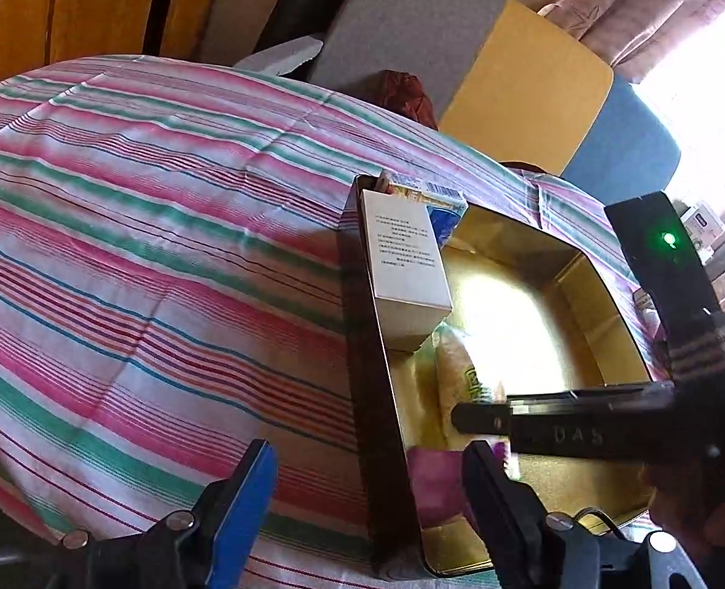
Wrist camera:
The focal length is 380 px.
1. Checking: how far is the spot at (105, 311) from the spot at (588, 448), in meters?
0.255 m.
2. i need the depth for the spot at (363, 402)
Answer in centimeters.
19.5 cm.
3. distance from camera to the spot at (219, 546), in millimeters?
63 mm.
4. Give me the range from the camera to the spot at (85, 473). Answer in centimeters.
13.0 cm.
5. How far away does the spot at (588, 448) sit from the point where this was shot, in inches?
4.2 in.
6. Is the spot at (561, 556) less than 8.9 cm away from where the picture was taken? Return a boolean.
True
